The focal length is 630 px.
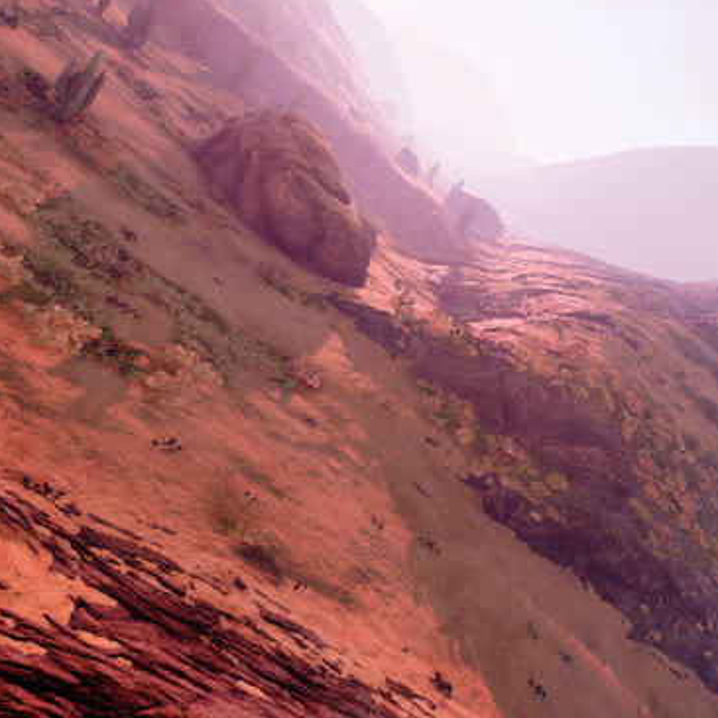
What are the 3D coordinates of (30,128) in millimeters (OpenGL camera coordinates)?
(-10475, 7272, -23012)

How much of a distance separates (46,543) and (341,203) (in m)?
27.6

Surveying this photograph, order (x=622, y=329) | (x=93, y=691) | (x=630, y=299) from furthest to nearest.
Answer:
(x=630, y=299) > (x=622, y=329) > (x=93, y=691)

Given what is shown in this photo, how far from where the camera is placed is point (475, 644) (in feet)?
51.3

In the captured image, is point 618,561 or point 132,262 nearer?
point 132,262

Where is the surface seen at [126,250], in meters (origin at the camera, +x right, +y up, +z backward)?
(-6.87, 3.12, -20.61)

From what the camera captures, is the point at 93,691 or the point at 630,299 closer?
the point at 93,691

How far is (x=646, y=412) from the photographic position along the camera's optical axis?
1275 inches

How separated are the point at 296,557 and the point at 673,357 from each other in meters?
37.6

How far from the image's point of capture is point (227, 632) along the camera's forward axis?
8.77 metres

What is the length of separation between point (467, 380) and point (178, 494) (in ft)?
56.7

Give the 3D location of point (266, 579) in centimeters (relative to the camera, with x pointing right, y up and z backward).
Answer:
(-178, -438, -1226)

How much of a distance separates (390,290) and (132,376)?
29.8 meters

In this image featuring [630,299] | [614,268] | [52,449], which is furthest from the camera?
[614,268]

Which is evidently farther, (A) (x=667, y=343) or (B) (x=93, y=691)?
(A) (x=667, y=343)

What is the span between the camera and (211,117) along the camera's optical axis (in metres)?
46.7

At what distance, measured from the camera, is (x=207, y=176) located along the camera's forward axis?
33.7 meters

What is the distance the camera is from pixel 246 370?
19580mm

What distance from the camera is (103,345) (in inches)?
619

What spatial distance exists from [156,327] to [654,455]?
24263mm

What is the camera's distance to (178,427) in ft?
49.0

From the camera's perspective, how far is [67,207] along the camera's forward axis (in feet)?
66.4

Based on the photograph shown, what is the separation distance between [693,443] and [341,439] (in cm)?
2366
